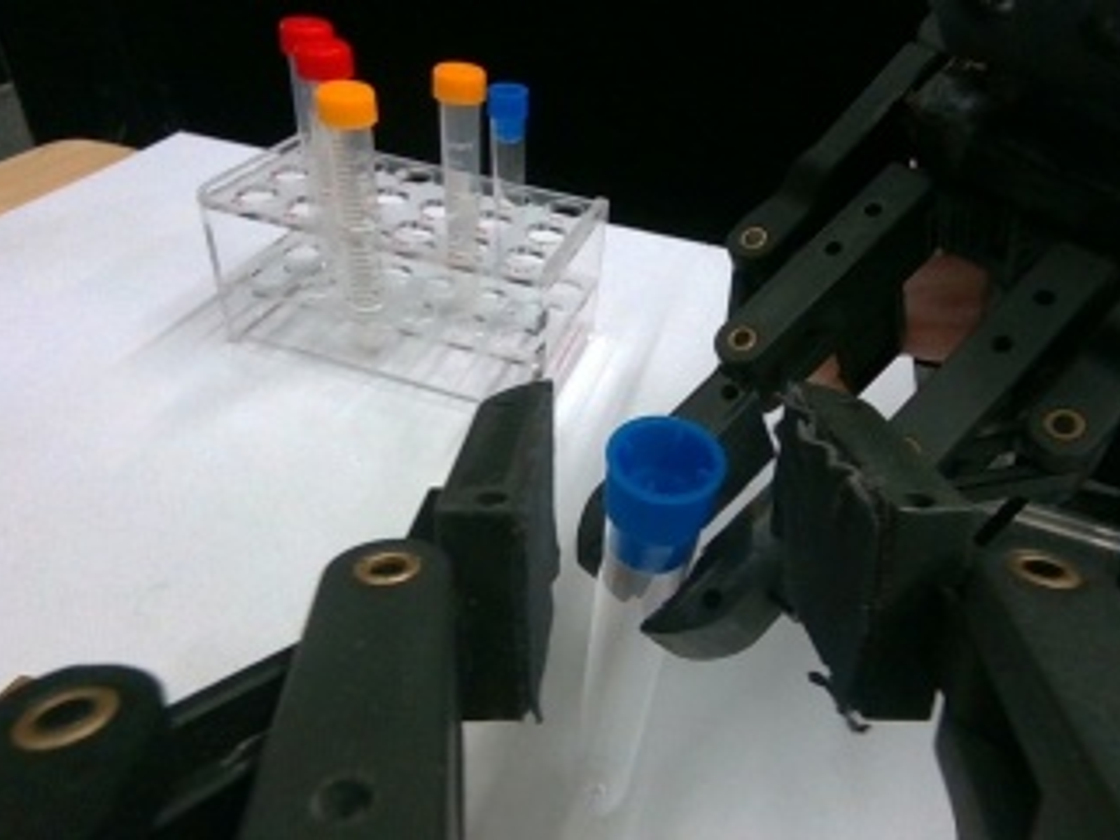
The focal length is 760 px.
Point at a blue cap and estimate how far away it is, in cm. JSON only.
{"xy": [666, 460], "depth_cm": 10.9}
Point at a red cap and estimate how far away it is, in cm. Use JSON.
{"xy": [323, 57], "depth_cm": 29.1}
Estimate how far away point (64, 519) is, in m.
0.262
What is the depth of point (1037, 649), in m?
0.059
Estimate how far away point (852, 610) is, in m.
0.078
